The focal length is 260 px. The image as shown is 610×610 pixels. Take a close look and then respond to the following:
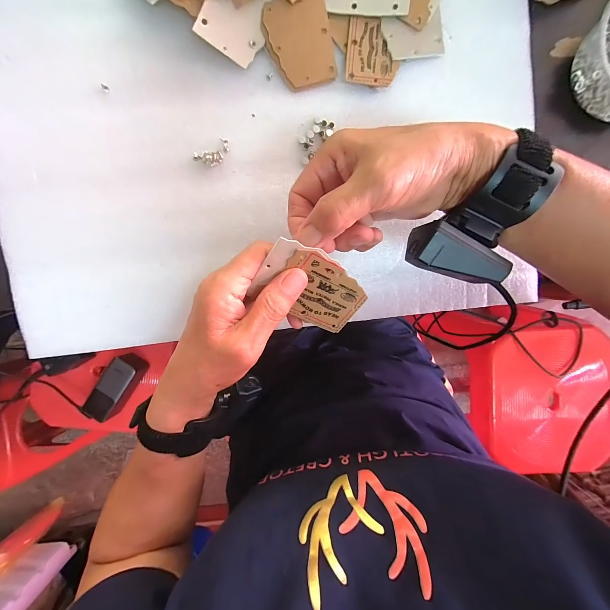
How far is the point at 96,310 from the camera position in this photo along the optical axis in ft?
0.885

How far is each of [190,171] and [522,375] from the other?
0.700 meters

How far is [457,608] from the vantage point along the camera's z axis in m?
0.131

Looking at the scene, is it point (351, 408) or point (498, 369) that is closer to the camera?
point (351, 408)

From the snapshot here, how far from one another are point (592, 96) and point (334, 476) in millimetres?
411

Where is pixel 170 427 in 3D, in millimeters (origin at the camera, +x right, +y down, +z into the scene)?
(-100, 91, 197)

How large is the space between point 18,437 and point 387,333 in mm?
945

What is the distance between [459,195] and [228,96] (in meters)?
0.231

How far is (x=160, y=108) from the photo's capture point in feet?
0.839

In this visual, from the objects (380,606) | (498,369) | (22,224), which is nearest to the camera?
(380,606)

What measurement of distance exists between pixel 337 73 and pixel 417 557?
380 mm

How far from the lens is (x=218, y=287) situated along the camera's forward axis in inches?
6.52

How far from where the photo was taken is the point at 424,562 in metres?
0.152

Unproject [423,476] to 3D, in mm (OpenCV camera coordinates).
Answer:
(86, 125, 192)

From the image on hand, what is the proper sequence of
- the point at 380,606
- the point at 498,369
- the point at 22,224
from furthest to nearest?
the point at 498,369 → the point at 22,224 → the point at 380,606

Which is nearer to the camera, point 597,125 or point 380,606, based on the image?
point 380,606

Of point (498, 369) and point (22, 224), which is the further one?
point (498, 369)

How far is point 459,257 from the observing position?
7.29 inches

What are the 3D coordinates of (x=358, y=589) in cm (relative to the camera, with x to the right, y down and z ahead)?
(3.1, 16.1, 15.0)

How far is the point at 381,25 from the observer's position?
242 mm

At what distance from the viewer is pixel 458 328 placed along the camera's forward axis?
63.9 centimetres

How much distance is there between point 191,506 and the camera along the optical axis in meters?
0.266

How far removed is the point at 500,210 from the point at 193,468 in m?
0.326
